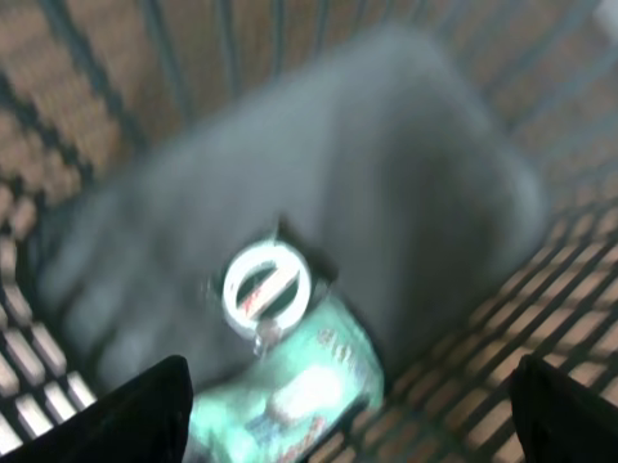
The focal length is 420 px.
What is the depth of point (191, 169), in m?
0.299
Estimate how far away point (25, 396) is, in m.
0.199
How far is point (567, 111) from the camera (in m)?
0.315
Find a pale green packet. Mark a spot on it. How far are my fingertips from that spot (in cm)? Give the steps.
Where the fingertips would meet: pixel (345, 380), depth ≈ 9.5 cm
Pale green packet: pixel (263, 417), depth ≈ 25.4 cm
Ahead = object depth - fingertip depth = 25.4 - 9.5 = 15.9 cm
Right of the fingertips ≈ -5.2 cm
Down from the fingertips ≈ 7.9 cm
Total distance = √(ahead² + right² + down²) = √(15.9² + (-5.2)² + 7.9²) = 18.5 cm
